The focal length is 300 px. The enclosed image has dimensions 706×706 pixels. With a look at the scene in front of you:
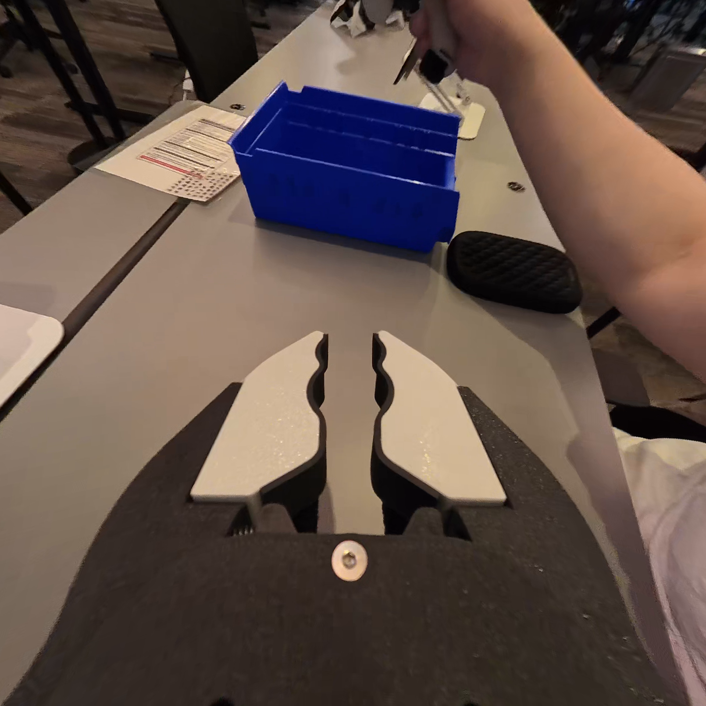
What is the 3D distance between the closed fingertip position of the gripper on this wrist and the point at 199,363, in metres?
0.23

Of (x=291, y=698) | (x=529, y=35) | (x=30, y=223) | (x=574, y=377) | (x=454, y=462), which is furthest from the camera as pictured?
(x=30, y=223)

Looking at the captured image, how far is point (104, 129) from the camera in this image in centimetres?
183.3

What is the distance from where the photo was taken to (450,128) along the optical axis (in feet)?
1.50

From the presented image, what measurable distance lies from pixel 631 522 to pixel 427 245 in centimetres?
37.0

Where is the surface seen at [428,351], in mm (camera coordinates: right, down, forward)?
(88, -1, 345)

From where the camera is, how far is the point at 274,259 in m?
0.40

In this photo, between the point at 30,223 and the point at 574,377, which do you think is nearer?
the point at 574,377

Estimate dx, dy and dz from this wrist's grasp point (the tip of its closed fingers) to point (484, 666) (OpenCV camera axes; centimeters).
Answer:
(1.8, 4.9, -10.5)

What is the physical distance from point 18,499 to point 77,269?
0.26m

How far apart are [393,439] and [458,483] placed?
0.02m

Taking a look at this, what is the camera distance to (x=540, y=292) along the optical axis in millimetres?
384

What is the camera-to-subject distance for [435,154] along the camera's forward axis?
48.4cm

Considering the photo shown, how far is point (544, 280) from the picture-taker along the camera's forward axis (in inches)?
15.67

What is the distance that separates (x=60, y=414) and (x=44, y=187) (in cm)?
201.0

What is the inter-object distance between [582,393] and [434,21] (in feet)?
1.32

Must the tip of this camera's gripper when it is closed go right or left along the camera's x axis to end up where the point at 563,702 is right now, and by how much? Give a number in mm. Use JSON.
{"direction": "right", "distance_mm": 27}

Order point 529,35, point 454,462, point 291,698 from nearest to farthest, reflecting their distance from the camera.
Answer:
point 291,698 < point 454,462 < point 529,35

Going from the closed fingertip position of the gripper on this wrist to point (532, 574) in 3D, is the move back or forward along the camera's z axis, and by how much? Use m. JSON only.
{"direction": "back", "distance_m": 0.093}

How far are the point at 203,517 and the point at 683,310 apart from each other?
0.38m

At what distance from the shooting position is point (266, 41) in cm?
291.5

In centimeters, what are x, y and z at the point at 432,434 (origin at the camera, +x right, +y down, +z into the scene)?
(2.1, 2.1, 7.8)

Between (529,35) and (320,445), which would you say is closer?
(320,445)

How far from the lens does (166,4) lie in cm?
73.5

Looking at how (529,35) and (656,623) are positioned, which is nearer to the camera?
(656,623)

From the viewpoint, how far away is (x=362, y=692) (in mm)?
37

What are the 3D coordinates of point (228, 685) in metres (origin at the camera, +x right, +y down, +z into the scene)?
(-0.016, 0.042, 0.037)
